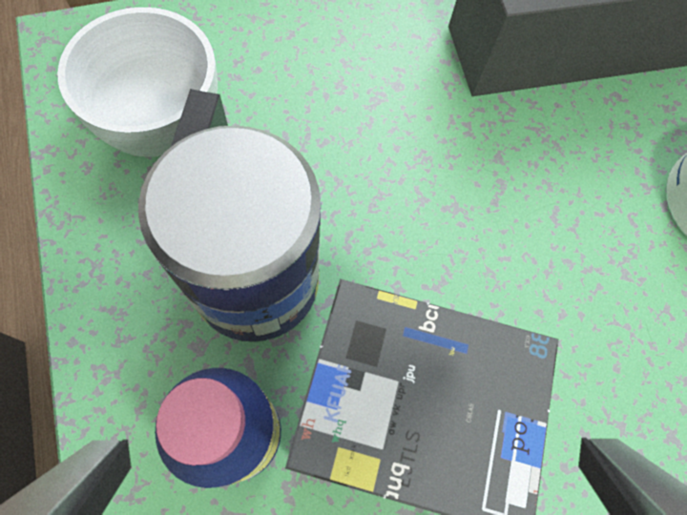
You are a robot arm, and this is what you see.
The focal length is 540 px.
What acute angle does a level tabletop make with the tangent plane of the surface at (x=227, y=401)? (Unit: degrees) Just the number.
0
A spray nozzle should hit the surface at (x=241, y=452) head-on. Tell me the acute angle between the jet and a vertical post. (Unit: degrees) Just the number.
61
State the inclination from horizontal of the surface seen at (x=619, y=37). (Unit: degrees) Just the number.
90
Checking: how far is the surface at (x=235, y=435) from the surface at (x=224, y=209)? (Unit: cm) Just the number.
9
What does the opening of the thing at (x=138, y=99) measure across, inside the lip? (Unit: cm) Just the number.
8
